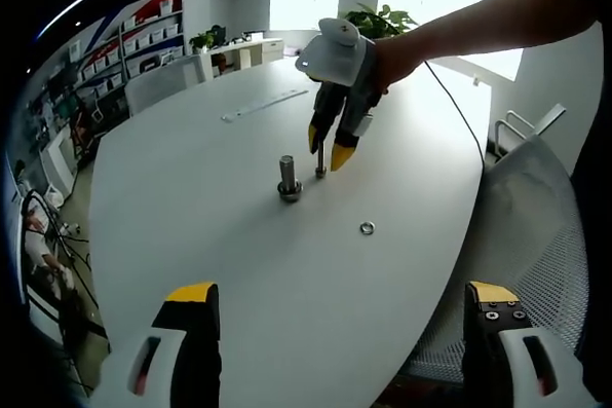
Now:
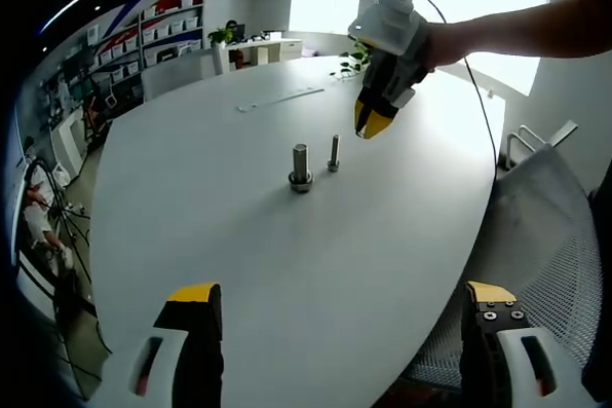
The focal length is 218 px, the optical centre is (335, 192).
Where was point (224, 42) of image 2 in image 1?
[205, 47]
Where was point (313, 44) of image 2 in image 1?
[295, 42]
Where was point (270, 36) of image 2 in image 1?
[251, 37]
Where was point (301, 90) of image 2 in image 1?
[285, 94]
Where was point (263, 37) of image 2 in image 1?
[244, 39]
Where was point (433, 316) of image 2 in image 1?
[428, 313]
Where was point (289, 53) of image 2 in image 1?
[271, 54]
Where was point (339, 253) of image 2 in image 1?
[332, 259]
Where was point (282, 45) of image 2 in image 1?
[264, 46]
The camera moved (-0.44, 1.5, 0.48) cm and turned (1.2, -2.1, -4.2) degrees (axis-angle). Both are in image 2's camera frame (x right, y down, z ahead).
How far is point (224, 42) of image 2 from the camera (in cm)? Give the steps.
In image 1: (205, 47)
Lens distortion: too large to triangulate
Depth ≈ 226.0 cm
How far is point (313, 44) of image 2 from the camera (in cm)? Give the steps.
In image 1: (295, 42)
Lens distortion: too large to triangulate
Depth ≈ 302.3 cm
